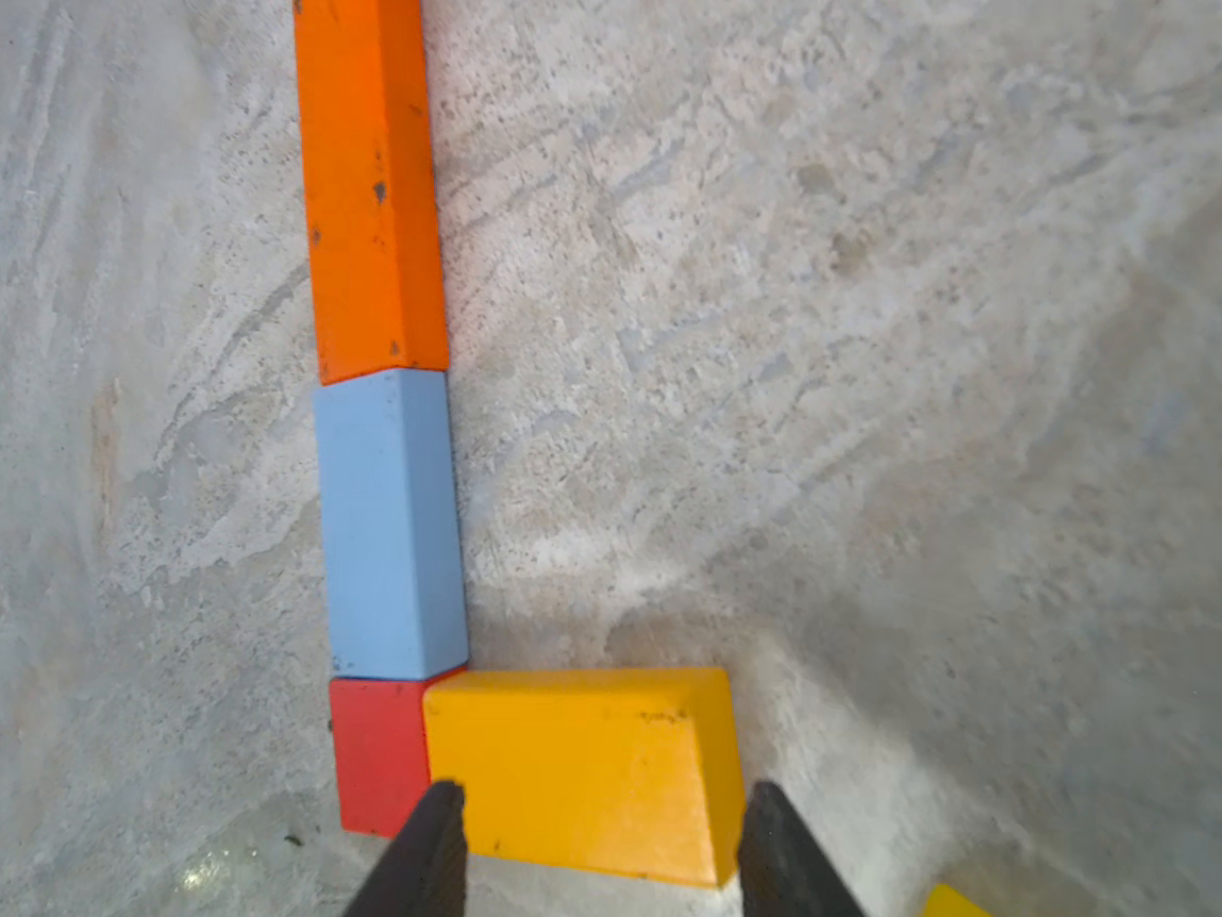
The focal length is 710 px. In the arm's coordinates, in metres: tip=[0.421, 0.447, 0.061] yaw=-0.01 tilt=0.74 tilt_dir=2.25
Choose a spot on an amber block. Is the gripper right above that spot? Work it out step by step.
Amber block: pixel (583, 773)
Going straight down, the gripper lands at: (683, 766)
Offset right in the picture ≈ -0.019 m
Offset up in the picture ≈ -0.005 m
Picture right, in the arm's axes = (cos(yaw), sin(yaw)) = (cos(-0.01), sin(-0.01)) = (1.000, -0.010)
Picture up, in the arm's axes = (-sin(yaw), cos(yaw)) = (0.010, 1.000)
Move = offset right * picture right + offset up * picture up = -0.019 * (1.000, -0.010) + (-0.005) * (0.010, 1.000) = (-0.019, -0.005) m
Goal = tip + move = (0.421, 0.447) + (-0.019, -0.005) = (0.402, 0.442) m
Length of the move = sqrt((-0.019)^2 + (-0.005)^2) = 0.01965 m
Lined up (within 0.02 m)? 0.01965 < 0.02, so yes
